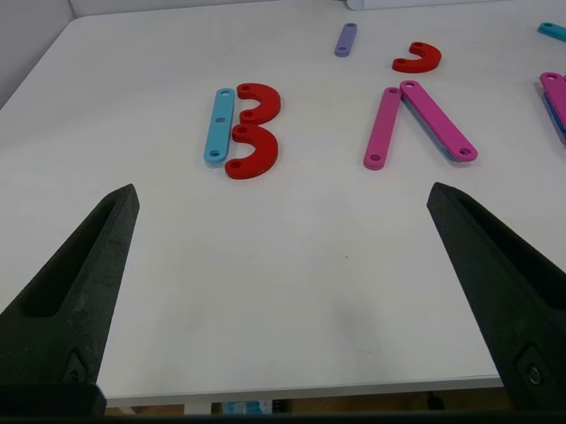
1. How much distance separates the camera from pixel x=398, y=371? In millimeters, please. Digits only.
214
2. How much distance separates the camera from pixel x=112, y=227? In millimeters, please. Digits only.
96
3. How much distance separates the camera from pixel x=49, y=221? In millimeters, please. Digits only.
294
4. How much distance separates the camera from pixel x=200, y=231? In millimeters, please. Digits only.
284
5. How much distance separates the camera from pixel x=220, y=357? In millimeters, please. Digits only.
220
6. How much distance separates the camera from pixel x=392, y=133? In millimeters, please. Digits only.
359
